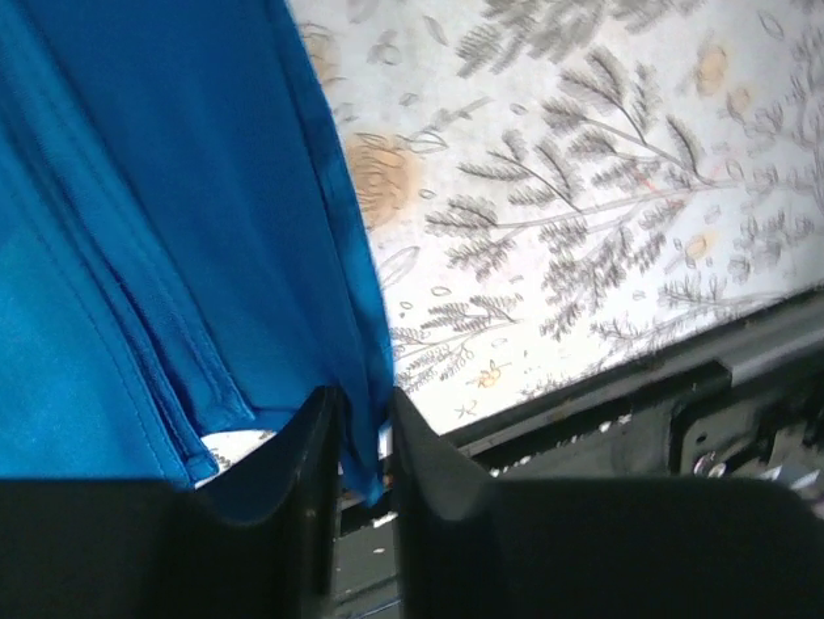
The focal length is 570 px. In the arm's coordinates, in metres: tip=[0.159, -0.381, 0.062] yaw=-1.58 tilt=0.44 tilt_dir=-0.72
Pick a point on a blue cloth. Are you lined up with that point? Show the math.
Blue cloth: pixel (94, 282)
Where the gripper would land: (344, 357)
Gap right in the image ≈ -0.065 m
Gap up in the image ≈ 0.021 m
Image right, in the arm's axes = (cos(yaw), sin(yaw)) = (cos(-1.58), sin(-1.58)) = (-0.009, -1.000)
Image up, in the arm's axes = (-sin(yaw), cos(yaw)) = (1.000, -0.009)
Move = gap right × image right + gap up × image up = -0.065 × (-0.009, -1.000) + 0.021 × (1.000, -0.009) = (0.022, 0.065) m
New position = tip + move = (0.159, -0.381) + (0.022, 0.065) = (0.181, -0.316) m
Length of the move = √(0.022² + 0.065²) = 0.069 m
Lined up (within 0.02 m)? 0.069 ≥ 0.02, so no
